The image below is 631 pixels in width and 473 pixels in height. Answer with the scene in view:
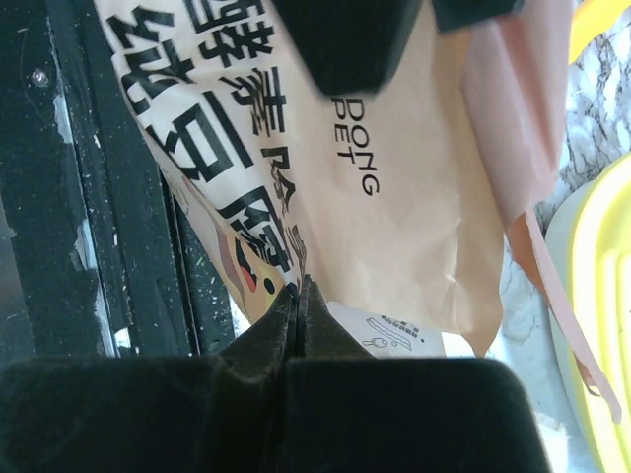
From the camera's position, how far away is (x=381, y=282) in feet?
0.47

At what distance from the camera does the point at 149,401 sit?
3.2 centimetres

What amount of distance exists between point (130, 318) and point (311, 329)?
10.33 inches

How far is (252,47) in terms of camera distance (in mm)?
118

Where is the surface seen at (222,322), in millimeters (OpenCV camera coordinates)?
(-77, 67, 309)

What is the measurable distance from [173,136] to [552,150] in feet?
0.32

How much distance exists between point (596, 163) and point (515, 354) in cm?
16.2

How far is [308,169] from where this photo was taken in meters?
0.13

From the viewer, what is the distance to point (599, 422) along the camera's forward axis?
22.6 centimetres

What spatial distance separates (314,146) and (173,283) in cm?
21.8

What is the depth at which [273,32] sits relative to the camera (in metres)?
0.12

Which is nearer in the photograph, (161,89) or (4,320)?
(161,89)

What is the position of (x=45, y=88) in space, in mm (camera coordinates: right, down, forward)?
(-203, -112, 285)

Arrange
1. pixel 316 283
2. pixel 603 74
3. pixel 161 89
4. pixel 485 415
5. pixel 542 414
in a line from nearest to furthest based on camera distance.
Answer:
pixel 485 415
pixel 161 89
pixel 316 283
pixel 603 74
pixel 542 414

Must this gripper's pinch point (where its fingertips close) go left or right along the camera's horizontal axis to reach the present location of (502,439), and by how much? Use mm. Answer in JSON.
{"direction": "right", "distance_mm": 20}

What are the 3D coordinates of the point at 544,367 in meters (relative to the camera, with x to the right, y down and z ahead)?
(0.183, 0.104, 0.310)

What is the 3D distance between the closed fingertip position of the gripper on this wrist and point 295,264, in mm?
26

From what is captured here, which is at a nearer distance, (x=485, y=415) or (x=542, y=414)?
(x=485, y=415)

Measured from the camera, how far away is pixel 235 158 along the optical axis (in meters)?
0.11

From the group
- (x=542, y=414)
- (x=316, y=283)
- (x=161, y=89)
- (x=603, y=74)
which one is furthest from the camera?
(x=542, y=414)

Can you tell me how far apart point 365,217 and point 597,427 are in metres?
0.21

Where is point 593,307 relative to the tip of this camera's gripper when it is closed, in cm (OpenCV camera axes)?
(16.3, 2.0, 6.9)

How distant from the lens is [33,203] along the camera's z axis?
0.29m

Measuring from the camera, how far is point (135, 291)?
30.4 cm

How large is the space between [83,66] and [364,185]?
26.9 centimetres

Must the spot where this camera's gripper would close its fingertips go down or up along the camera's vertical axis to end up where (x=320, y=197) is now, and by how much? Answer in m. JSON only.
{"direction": "up", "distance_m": 0.034}

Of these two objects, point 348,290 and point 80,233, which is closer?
point 348,290
